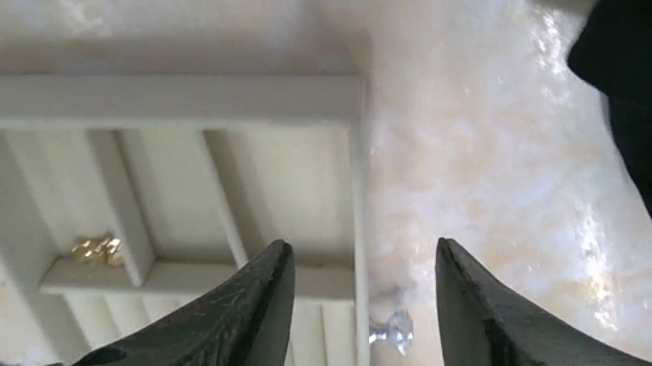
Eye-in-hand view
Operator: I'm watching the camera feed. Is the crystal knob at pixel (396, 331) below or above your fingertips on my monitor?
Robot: Below.
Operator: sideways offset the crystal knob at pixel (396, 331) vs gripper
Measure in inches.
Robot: Right by 0.5 in.
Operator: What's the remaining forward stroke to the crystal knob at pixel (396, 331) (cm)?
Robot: About 2.9 cm.
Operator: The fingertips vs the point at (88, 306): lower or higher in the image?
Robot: Higher.
